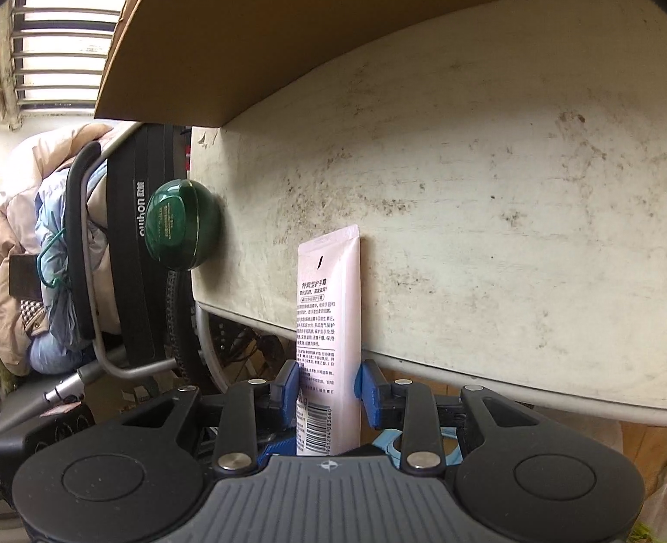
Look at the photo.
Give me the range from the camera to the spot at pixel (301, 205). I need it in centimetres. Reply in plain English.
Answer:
The distance between the lens and the spot at pixel (301, 205) is 19.1 centimetres.
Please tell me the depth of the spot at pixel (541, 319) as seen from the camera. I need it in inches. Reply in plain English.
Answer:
The z-distance from the camera to the spot at pixel (541, 319) is 4.1 inches.
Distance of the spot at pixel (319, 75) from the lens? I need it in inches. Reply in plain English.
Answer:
From the viewpoint of this photo, the spot at pixel (319, 75) is 6.8 inches away.
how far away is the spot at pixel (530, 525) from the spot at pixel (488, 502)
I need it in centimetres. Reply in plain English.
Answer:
From the spot at pixel (488, 502) to the spot at pixel (530, 525) it is 0.9 centimetres.
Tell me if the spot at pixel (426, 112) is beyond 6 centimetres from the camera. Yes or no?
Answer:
Yes
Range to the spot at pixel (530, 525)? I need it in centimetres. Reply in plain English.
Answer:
The camera is separated from the spot at pixel (530, 525) by 3.3 centimetres.
